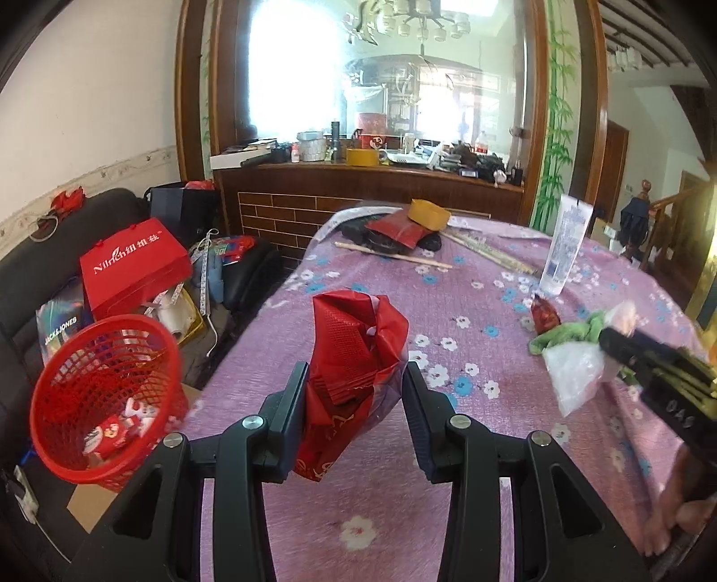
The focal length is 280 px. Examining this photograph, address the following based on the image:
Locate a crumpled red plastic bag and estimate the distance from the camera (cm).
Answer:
[354,358], 10.0 cm

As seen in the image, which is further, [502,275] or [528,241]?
[528,241]

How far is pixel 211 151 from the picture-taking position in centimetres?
94.8

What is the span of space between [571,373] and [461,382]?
11.5 cm

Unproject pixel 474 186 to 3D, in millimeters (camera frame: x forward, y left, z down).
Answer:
(736, -358, -338)

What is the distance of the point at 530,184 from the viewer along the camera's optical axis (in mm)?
714

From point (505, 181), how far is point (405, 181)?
13.21 inches

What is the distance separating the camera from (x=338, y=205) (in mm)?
887

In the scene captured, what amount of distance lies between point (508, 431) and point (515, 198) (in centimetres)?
78.7

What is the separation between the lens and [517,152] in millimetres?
764

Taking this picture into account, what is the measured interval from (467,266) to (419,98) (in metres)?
0.765

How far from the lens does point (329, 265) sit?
0.401m

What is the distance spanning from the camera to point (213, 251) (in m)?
0.916

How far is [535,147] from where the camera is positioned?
0.645 m

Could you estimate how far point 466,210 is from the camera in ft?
2.574

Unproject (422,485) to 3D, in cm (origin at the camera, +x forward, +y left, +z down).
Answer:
(15.8, -4.6, 13.2)

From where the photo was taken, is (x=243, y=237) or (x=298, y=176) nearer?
(x=298, y=176)

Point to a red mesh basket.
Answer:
(105,394)

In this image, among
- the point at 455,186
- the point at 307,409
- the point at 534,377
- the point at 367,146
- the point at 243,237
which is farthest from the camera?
the point at 243,237

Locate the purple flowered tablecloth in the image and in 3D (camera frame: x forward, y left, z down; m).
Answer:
[403, 522], at (0.134, -0.030, 0.148)
